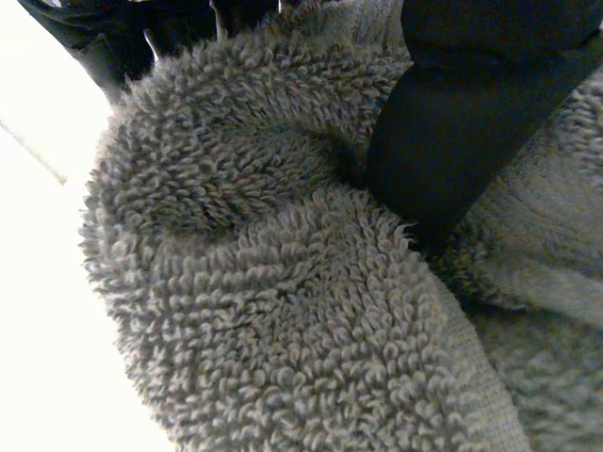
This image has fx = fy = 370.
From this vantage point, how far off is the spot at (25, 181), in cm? 55.8cm
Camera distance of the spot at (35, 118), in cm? 60.0cm
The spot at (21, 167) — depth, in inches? 22.5in
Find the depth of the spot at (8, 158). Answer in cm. 55.0cm
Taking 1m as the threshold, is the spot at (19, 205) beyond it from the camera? no
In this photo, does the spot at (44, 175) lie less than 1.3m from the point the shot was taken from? yes
